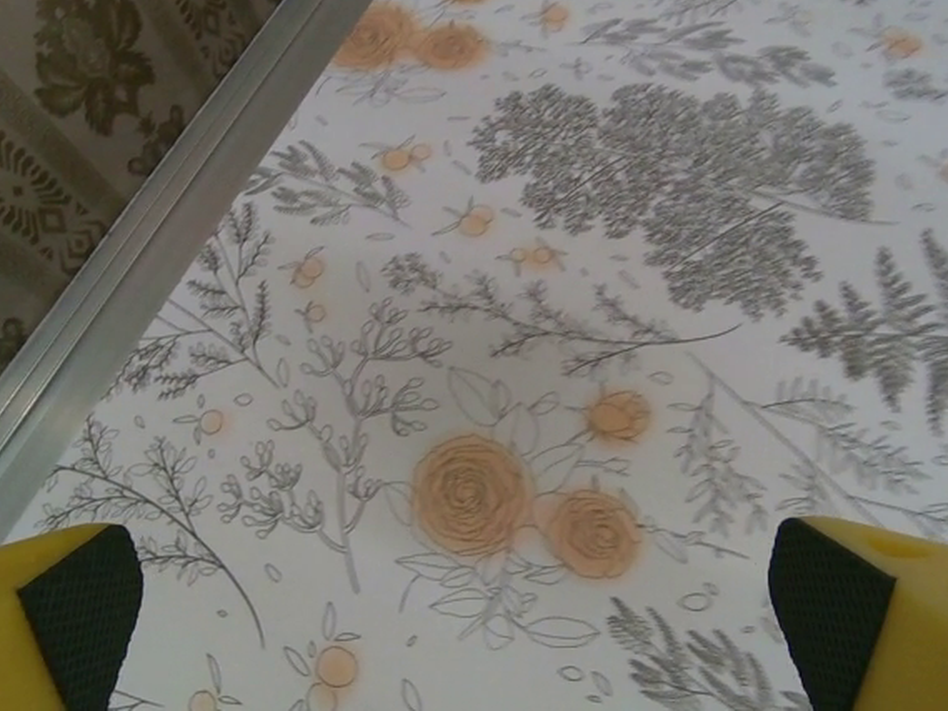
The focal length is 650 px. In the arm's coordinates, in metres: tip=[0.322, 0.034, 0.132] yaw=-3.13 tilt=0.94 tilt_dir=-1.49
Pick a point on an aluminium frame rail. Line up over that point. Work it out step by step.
Aluminium frame rail: at (152, 237)
Where the gripper would land: (489, 604)
Error right in the picture: about -0.138 m
Error up in the picture: about 0.146 m
Picture right, in the arm's axes = (cos(yaw), sin(yaw)) = (cos(-3.13), sin(-3.13)) = (-1.000, -0.012)
Picture up, in the arm's axes = (-sin(yaw), cos(yaw)) = (0.012, -1.000)
Move = error right * picture right + error up * picture up = -0.138 * (-1.000, -0.012) + 0.146 * (0.012, -1.000) = (0.140, -0.144) m
Goal = tip + move = (0.322, 0.034) + (0.140, -0.144) = (0.462, -0.110) m
Distance to move = sqrt(0.140^2 + (-0.144)^2) = 0.201 m
Lined up to begin with (within 0.02 m)? 0.201 >= 0.02, so no
